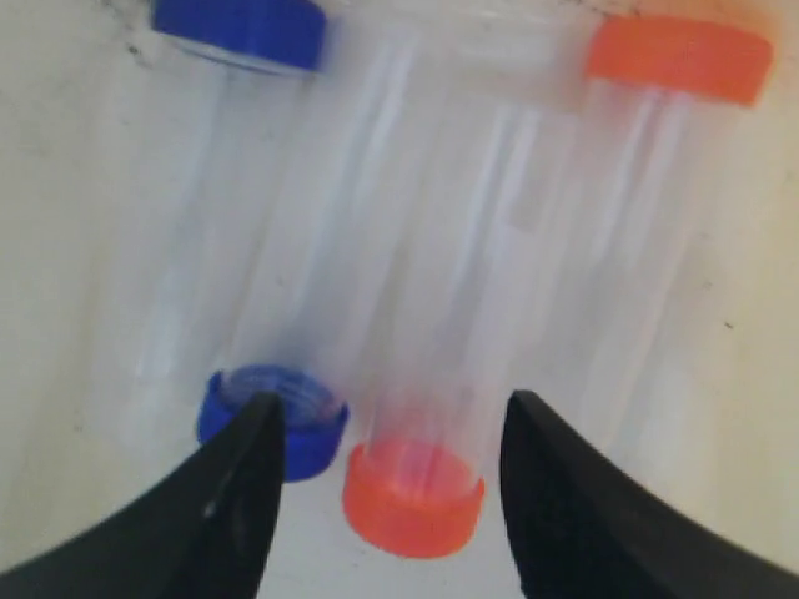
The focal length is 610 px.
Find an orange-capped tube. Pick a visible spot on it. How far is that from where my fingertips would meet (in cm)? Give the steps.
Where the fingertips would meet: at (395, 437), depth ≈ 12.0 cm
Orange-capped tube: at (411, 498), depth ≈ 14.8 cm
Forward = object depth − fingertip depth = 14.8 − 12.0 = 2.8 cm
Right of the fingertips ≈ 0.4 cm
Down from the fingertips ≈ 2.2 cm
Straight-line distance = √(forward² + right² + down²) = √(2.8² + 0.4² + 2.2²) = 3.6 cm
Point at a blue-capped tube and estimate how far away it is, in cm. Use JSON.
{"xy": [297, 431], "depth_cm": 14.3}
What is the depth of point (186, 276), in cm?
16.1
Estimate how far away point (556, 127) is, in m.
0.15
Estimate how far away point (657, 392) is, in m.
0.17
